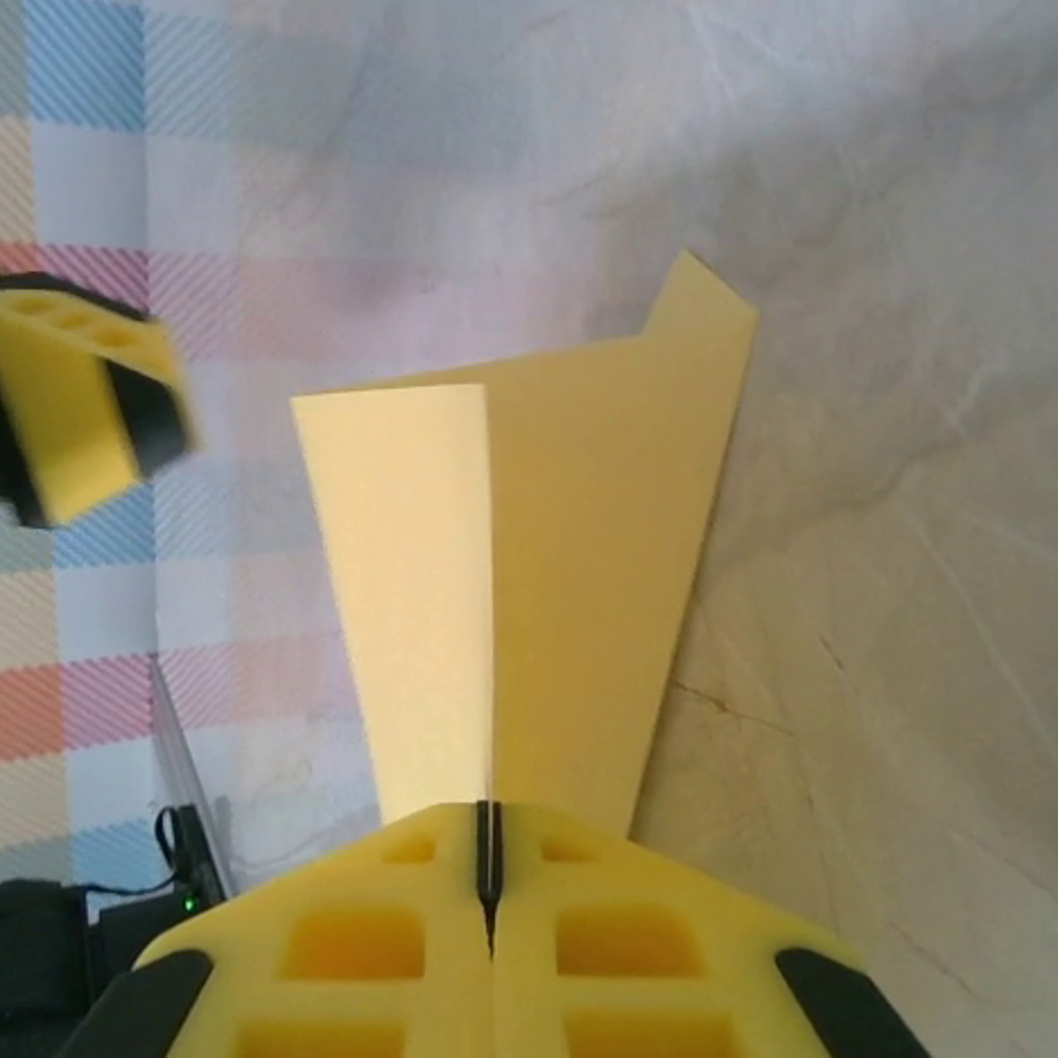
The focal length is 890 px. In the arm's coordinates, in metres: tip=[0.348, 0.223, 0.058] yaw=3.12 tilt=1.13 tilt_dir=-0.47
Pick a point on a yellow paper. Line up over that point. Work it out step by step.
Yellow paper: pixel (606, 430)
Spot straight below the gripper: (819, 776)
Error right in the picture ≈ -0.019 m
Error up in the picture ≈ 0.046 m
Picture right, in the arm's axes = (cos(yaw), sin(yaw)) = (cos(3.12), sin(3.12)) = (-1.000, 0.022)
Picture up, in the arm's axes = (-sin(yaw), cos(yaw)) = (-0.022, -1.000)
Move = error right × picture right + error up × picture up = -0.019 × (-1.000, 0.022) + 0.046 × (-0.022, -1.000) = (0.018, -0.046) m
New position = tip + move = (0.348, 0.223) + (0.018, -0.046) = (0.366, 0.177) m
Length of the move = √(0.018² + (-0.046)²) = 0.049 m
Lined up before the move (within 0.02 m)? 0.049 ≥ 0.02, so no
